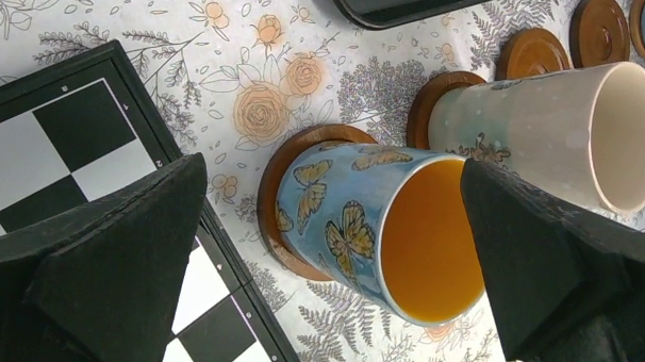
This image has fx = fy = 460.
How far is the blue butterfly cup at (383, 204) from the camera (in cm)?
22.4
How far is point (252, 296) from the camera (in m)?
0.278
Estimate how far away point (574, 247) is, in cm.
8.5
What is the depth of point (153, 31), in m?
0.267
